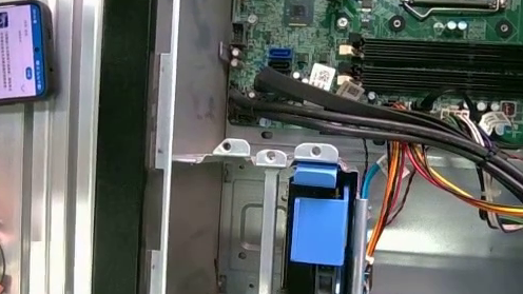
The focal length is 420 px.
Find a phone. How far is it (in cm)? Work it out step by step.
Location: (10, 35)
Edges: (11, 3), (11, 102)
Size in pixels = 102 - 3 = 99 px
True size: about 7.8 cm
Distance from the camera = focal length * true size / size in pixels = 420 * 7.8 / 99 = 33.1 cm
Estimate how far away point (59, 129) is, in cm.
34.1
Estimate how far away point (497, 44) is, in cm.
28.9
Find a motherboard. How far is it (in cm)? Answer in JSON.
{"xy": [375, 3], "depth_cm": 29.8}
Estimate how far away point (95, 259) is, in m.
0.156
